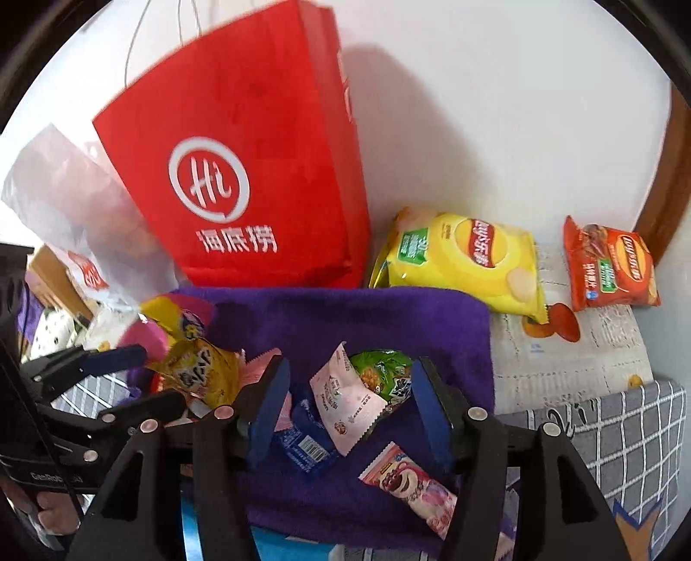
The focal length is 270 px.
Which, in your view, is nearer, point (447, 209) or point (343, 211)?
point (343, 211)

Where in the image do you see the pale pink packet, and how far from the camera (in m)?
[346, 401], 0.171 m

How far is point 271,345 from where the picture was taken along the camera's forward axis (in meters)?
0.25

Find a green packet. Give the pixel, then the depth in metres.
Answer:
(380, 371), 0.179 metres

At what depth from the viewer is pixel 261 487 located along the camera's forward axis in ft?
0.54

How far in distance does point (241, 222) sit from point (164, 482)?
209mm

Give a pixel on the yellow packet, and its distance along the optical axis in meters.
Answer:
(203,367), 0.169 meters

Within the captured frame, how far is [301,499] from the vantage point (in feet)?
0.52

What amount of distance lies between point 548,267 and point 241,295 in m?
0.38

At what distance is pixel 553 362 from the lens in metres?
0.20

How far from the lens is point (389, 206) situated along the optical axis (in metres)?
0.31

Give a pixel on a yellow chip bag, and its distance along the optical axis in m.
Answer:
(467, 259), 0.244 m

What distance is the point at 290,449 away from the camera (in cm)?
17.6

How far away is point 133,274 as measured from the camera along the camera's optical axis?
26.1 centimetres

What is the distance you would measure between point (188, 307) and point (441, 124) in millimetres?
315

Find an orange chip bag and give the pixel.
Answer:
(609, 263)

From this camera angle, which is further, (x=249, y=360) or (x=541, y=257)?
(x=541, y=257)

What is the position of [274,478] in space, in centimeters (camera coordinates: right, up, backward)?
(-6.1, -14.9, -17.1)

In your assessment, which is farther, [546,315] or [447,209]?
[447,209]

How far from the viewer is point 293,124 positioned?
139mm

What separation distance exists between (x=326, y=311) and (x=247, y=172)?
0.14m

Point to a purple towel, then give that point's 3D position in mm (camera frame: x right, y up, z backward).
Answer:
[346, 315], at (-4, -20, -249)

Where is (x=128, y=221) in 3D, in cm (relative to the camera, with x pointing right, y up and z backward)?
(-27.7, 9.0, -23.7)
